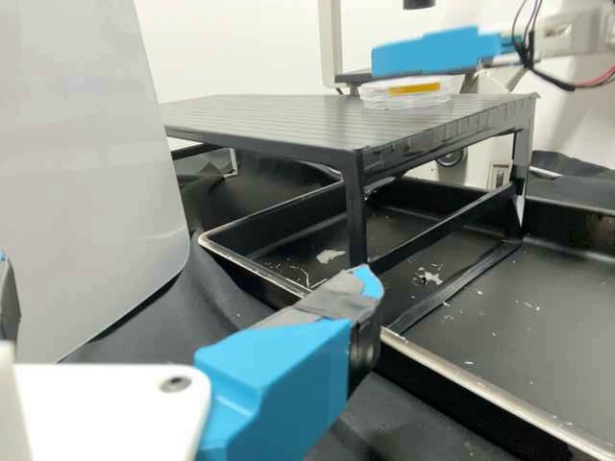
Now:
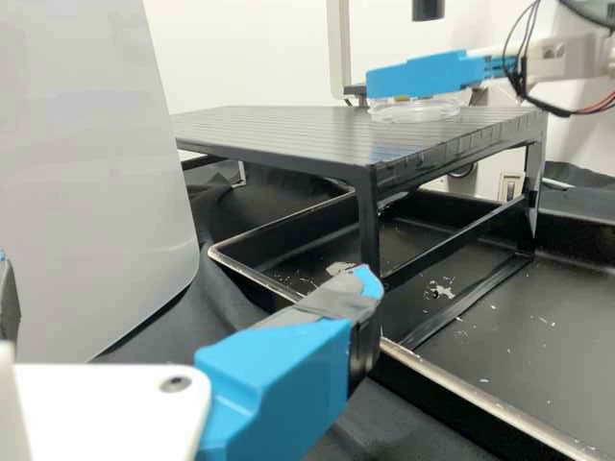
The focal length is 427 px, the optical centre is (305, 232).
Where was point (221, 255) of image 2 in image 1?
[211, 243]
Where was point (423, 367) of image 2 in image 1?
[409, 349]
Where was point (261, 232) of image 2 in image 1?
[252, 220]
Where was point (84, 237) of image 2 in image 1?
[72, 224]
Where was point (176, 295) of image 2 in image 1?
[168, 281]
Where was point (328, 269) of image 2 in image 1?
[318, 257]
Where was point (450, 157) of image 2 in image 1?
[437, 142]
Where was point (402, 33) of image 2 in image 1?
[392, 21]
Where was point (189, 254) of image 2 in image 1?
[180, 241]
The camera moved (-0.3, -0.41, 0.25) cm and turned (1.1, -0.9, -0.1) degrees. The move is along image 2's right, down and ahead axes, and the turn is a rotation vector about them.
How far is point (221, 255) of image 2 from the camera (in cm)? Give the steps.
Match in image 1: (211, 243)
Lens distortion: small
With the camera's turn undone = (211, 243) rotated by (-1.1, 0.9, 0.1) degrees = (218, 251)
Parallax in y = 251 - 255 = -4 px, too small to triangulate
Depth by eye ≈ 41.3 cm
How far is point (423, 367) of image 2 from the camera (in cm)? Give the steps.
Match in image 1: (409, 349)
Lens distortion: small
With the camera's turn undone = (409, 349) rotated by (-1.1, 0.9, 0.1) degrees = (417, 359)
Parallax in y = 359 - 367 = -8 px, too small to triangulate
Depth by eye ≈ 24.9 cm
